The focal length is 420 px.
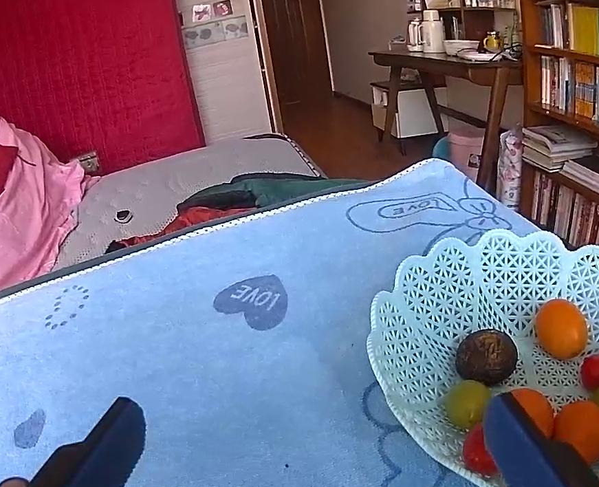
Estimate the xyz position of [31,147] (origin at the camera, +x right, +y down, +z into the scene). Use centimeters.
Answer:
(-129.8, -49.0, 172.3)

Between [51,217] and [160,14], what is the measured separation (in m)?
1.78

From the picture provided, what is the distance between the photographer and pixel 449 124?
8.657ft

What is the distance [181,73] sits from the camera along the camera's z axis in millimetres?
2722

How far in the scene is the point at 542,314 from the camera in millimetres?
248

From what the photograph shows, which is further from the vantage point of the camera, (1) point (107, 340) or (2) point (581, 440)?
(1) point (107, 340)

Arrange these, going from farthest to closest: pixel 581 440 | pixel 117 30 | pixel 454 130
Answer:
pixel 117 30, pixel 454 130, pixel 581 440

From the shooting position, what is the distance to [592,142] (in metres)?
1.40

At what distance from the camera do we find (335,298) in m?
0.34

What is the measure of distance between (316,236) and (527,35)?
5.154 ft

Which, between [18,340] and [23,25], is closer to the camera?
[18,340]

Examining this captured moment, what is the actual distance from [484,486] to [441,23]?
2.35 meters

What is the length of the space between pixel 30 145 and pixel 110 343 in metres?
1.92

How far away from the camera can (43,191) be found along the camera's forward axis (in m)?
1.56

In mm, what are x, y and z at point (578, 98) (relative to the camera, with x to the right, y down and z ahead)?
(1054, -584, 1301)

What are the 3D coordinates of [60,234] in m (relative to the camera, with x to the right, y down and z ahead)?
(-0.915, -0.052, 1.443)

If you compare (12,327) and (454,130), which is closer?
(12,327)

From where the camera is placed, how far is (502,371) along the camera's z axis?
0.22 m

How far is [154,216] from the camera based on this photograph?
145.8cm

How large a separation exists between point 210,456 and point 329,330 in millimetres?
126

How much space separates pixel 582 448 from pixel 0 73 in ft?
11.63

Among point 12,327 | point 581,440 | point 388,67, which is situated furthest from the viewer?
point 388,67

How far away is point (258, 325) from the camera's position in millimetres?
325
